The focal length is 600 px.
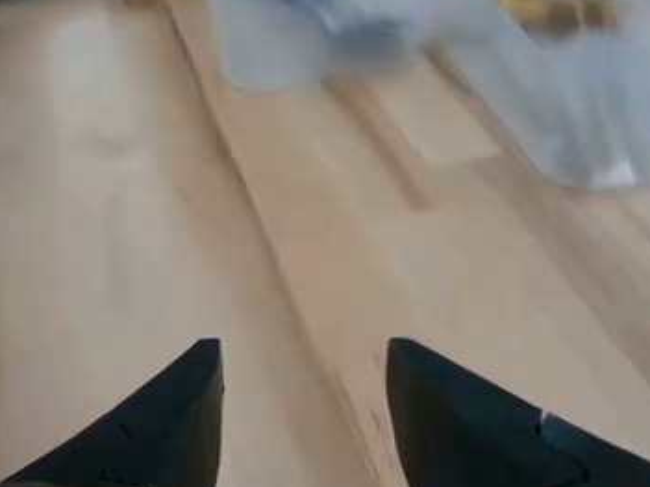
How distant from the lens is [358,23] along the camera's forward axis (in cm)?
37.9

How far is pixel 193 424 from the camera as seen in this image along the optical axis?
2.77 inches

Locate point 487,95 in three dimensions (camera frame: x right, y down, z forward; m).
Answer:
(0.093, -0.086, 0.363)

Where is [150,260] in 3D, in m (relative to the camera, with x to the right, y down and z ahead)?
(-0.083, 0.008, 0.276)

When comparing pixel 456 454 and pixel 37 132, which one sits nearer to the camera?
pixel 456 454

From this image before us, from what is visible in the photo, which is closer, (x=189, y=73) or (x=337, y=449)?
(x=337, y=449)

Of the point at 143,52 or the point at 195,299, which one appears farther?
the point at 143,52

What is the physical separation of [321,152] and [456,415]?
26.1 cm

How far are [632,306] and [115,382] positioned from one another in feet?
0.71

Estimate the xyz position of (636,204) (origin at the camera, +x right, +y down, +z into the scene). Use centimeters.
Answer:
(14.8, -1.8, 30.6)

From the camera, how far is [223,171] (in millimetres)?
320

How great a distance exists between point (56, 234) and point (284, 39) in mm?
177

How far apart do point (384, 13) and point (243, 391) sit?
0.29m

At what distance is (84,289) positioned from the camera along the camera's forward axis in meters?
0.26

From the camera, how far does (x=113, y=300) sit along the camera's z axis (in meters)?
0.26

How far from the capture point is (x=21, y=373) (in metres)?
0.23

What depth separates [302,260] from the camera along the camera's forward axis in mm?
278

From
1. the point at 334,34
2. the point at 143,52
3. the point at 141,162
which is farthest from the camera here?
the point at 143,52

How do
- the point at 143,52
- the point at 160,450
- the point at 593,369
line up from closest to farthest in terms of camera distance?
the point at 160,450, the point at 593,369, the point at 143,52

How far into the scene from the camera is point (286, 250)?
281 mm

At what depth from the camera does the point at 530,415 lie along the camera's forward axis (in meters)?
0.08

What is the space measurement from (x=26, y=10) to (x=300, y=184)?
0.30 meters

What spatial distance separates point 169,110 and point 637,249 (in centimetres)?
25.8
